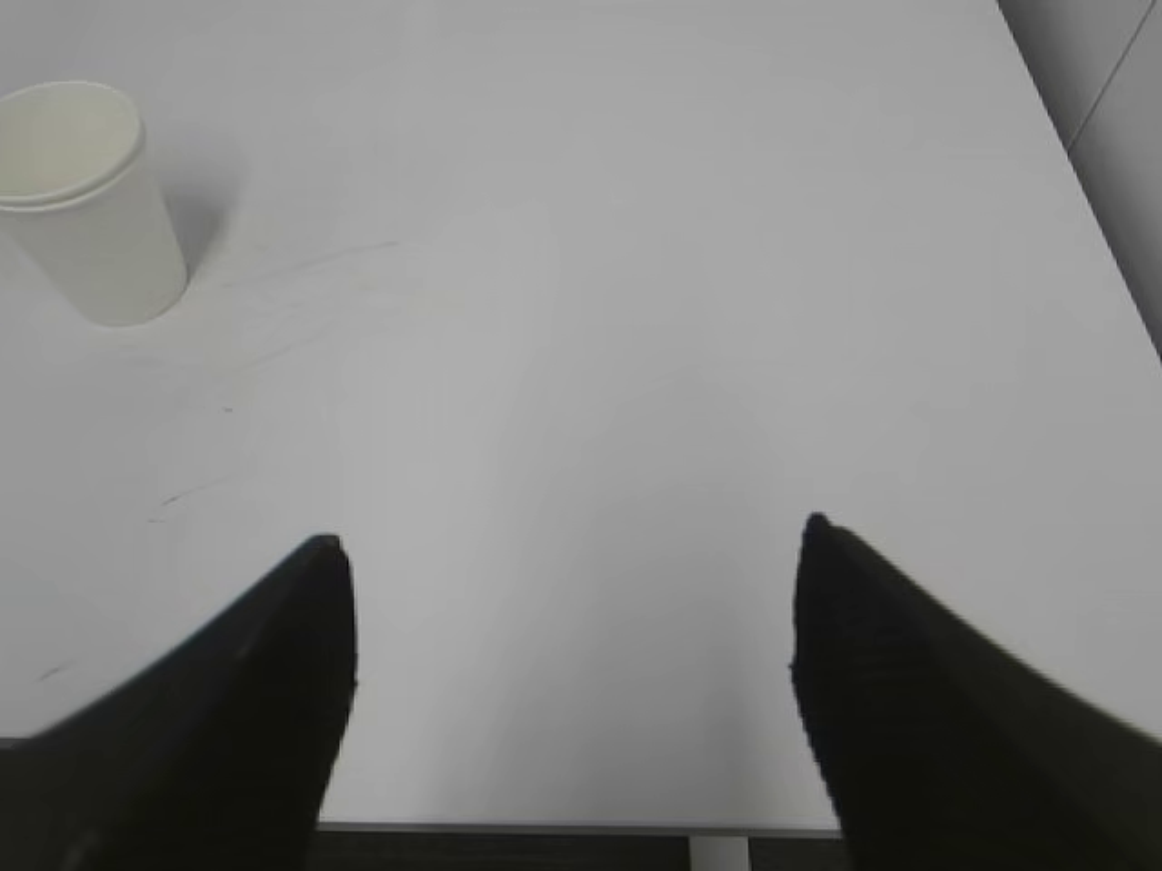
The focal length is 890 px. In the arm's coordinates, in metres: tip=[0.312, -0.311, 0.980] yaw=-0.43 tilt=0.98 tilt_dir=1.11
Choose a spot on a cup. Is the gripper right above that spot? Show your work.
Cup: at (88, 196)
Where the gripper would land: (539, 812)
Gap right in the image ≈ -0.179 m
Gap up in the image ≈ 0.213 m
Image right, in the arm's axes = (cos(yaw), sin(yaw)) = (cos(-0.43), sin(-0.43)) = (0.909, -0.417)
Image up, in the arm's axes = (-sin(yaw), cos(yaw)) = (0.417, 0.909)
Move = gap right * image right + gap up * image up = -0.179 * (0.909, -0.417) + 0.213 * (0.417, 0.909) = (-0.074, 0.268) m
Goal = tip + move = (0.312, -0.311) + (-0.074, 0.268) = (0.238, -0.043) m
Length of the move = sqrt((-0.074)^2 + 0.268^2) = 0.278 m
Lined up (within 0.02 m)? 0.278 >= 0.02, so no
